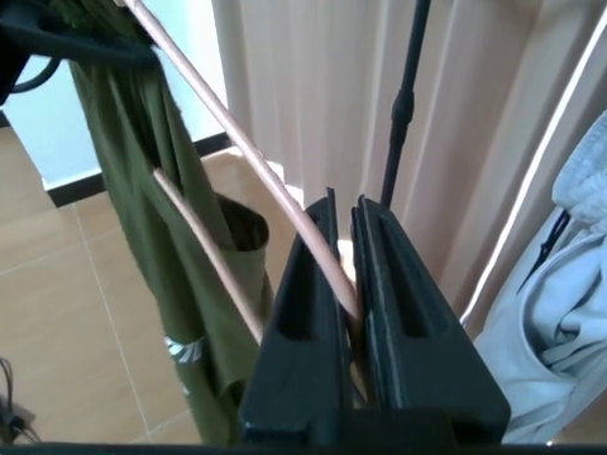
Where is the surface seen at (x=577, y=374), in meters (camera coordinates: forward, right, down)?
(0.292, 0.200, 0.108)

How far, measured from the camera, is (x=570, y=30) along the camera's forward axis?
50.8 cm

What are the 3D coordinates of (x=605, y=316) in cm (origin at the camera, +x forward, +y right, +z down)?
(26.3, 19.9, 5.9)

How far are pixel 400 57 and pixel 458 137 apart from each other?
0.186 meters

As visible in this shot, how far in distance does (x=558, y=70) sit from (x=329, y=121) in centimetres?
55.0

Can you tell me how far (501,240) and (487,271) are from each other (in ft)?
0.320

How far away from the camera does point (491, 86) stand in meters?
0.629

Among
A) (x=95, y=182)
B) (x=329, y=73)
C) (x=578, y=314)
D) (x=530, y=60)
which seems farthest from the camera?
(x=95, y=182)

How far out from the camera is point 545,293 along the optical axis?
29.9cm

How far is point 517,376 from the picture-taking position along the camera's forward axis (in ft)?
1.077

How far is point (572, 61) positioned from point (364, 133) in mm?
546

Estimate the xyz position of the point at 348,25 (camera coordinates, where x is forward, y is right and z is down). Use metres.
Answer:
(0.844, 0.093, -0.414)

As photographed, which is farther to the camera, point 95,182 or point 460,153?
point 95,182

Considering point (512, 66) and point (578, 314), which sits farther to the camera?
point (512, 66)

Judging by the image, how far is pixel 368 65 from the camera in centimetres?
90.1

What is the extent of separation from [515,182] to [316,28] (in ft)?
1.675

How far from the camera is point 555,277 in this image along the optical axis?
295 millimetres

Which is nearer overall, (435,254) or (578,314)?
(578,314)

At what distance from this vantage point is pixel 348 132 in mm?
1032

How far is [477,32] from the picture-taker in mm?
612

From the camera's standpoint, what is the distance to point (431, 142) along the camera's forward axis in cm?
81.7

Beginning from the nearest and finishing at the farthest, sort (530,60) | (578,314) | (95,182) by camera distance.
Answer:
(578,314), (530,60), (95,182)

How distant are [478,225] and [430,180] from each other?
14.0 centimetres
